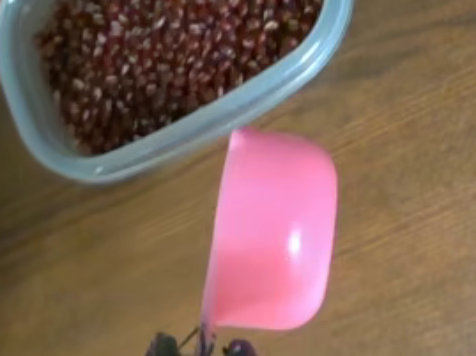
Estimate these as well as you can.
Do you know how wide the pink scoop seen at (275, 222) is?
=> around 2.2 cm
